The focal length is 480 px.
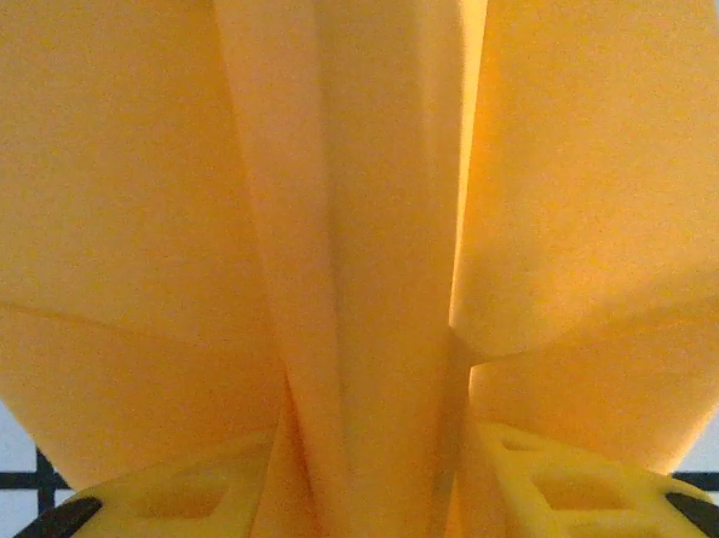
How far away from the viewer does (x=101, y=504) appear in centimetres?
6.3

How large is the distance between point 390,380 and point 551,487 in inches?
1.21

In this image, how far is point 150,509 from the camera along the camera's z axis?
0.065 m

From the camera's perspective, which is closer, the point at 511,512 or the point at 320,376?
the point at 511,512

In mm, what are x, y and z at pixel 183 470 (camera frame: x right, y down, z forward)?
(-27, 31, 72)

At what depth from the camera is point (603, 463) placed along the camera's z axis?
0.227 ft

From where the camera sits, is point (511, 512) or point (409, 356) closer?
point (511, 512)

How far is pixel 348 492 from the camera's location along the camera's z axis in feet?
0.277

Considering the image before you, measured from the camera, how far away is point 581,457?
7.1 cm

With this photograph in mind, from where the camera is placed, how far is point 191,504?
0.234 feet

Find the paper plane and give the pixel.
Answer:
(343, 195)

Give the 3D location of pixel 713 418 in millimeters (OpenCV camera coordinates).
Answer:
(67, 29, 89)

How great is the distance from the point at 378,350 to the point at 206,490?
0.114 feet

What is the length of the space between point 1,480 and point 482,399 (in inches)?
4.06

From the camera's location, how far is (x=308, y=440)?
0.086 meters

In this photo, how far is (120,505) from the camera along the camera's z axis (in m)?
0.063

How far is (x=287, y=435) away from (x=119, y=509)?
0.095ft
